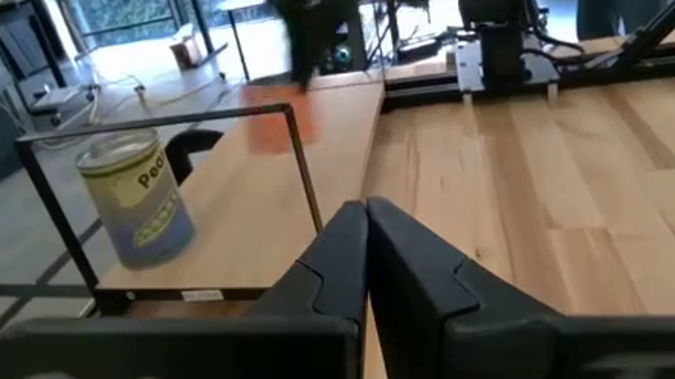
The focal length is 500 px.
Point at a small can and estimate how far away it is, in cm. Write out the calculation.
Pixel: (122, 165)
Edge pixels: (111, 137), (164, 260)
Span in the image = √((164 - 111)² + (260 - 137)²) = 134 px
Actual span ≈ 10.9 cm
Depth = focal length · actual span / span in the image = 500 · 10.9 / 134 = 40.7 cm
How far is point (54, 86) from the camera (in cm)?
403.3
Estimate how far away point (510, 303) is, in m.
0.061
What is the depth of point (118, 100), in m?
3.919
